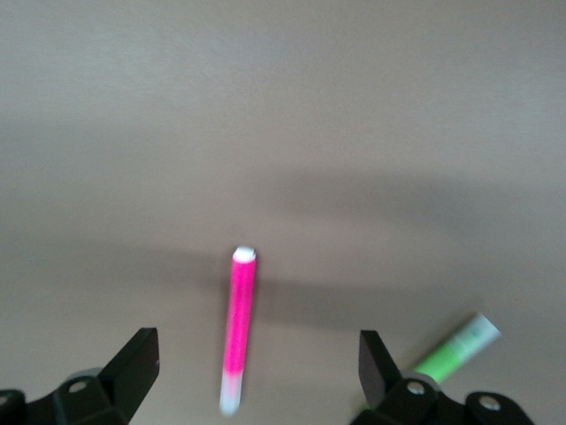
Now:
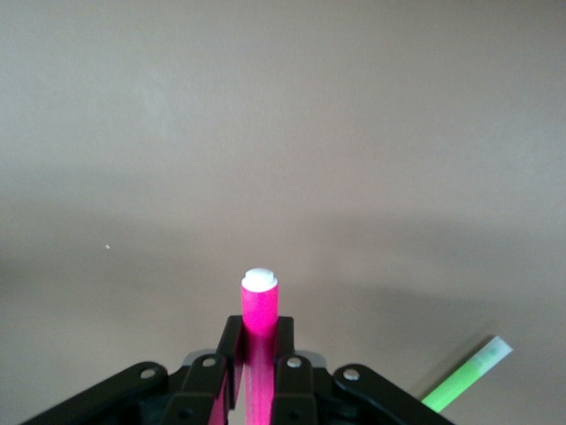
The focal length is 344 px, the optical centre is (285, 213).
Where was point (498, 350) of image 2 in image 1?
[482, 332]
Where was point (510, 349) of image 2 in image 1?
[496, 332]
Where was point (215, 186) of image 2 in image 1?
[122, 132]
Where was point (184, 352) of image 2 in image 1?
[101, 347]
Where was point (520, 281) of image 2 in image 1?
[511, 248]
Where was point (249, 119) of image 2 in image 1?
[162, 35]
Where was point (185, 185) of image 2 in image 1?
[80, 132]
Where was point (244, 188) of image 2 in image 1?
[162, 134]
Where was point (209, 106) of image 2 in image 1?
[103, 16]
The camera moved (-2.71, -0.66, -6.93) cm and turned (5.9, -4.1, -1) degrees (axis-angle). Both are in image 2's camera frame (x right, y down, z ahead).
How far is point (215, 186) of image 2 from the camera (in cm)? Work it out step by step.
Match in image 1: (122, 132)
Lens distortion: small
Corrected for the turn = (122, 132) rotated by (-5.9, 4.1, 1) degrees = (155, 168)
Disparity in x = 155 − 215 = -60 px
Pixels from centre = 155 − 285 = -130 px
Depth = (focal length × move right − pixels from centre × move ahead) ÷ disparity = (344 × (-2.71) − (-130) × (-6.93)) ÷ (-60) = (-932.24 − 900.9) ÷ (-60) = -1833.14 ÷ (-60) = 30.6 cm
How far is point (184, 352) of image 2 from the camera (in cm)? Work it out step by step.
Match in image 1: (101, 347)
Lens distortion: small
Corrected for the turn = (101, 347) rotated by (-5.9, 4.1, 1) degrees = (121, 381)
Disparity in x = 121 − 184 = -63 px
Pixels from centre = 121 − 285 = -164 px
Depth = (focal length × move right − pixels from centre × move ahead) ÷ disparity = (344 × (-2.71) − (-164) × (-6.93)) ÷ (-63) = (-932.24 − 1136.52) ÷ (-63) = -2068.76 ÷ (-63) = 32.8 cm
